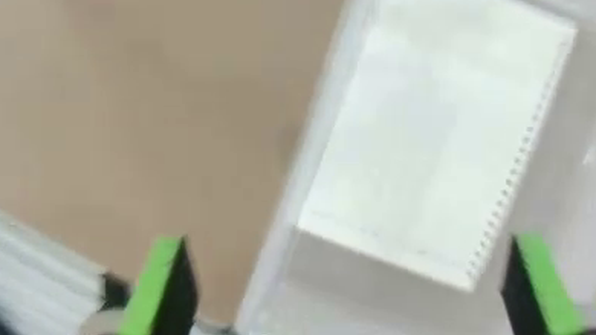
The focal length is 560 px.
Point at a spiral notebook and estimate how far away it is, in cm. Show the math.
Pixel: (459, 66)
Edge pixels: (346, 90), (529, 158)
Span in pixels = √((529 - 346)² + (158 - 90)²) = 195 px
True span ≈ 14.2 cm
Depth = focal length · true span / span in pixels = 560 · 14.2 / 195 = 40.8 cm
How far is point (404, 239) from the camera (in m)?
0.400
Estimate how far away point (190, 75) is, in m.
0.397
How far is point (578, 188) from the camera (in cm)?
39.2
